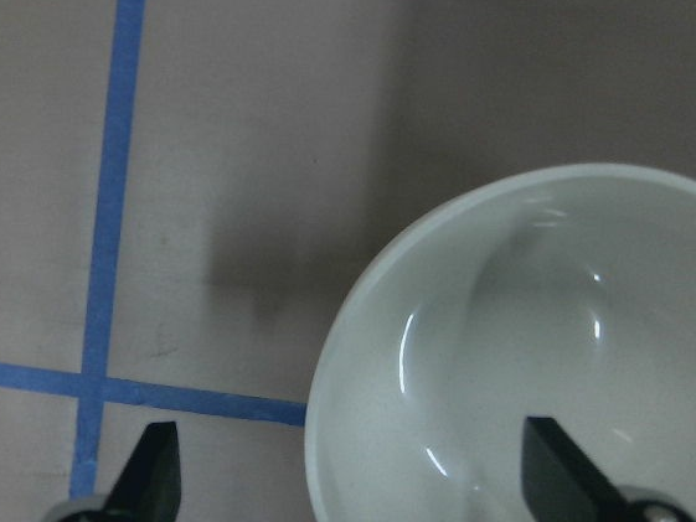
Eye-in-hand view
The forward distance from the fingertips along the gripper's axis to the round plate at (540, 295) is 6.5 cm.
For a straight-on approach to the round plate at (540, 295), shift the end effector 7.9 cm to the right and 2.4 cm up.
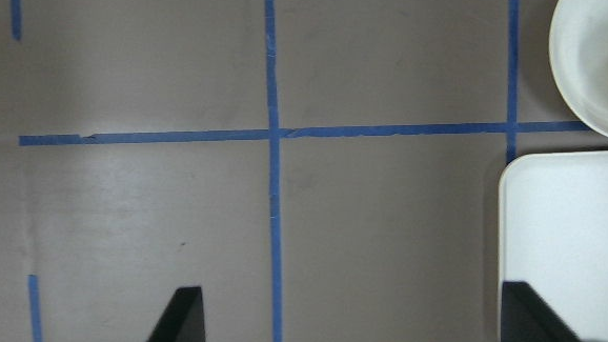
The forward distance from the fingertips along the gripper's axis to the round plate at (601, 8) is 33.4 cm.
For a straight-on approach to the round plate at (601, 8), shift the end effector 26.9 cm to the right and 12.9 cm up.
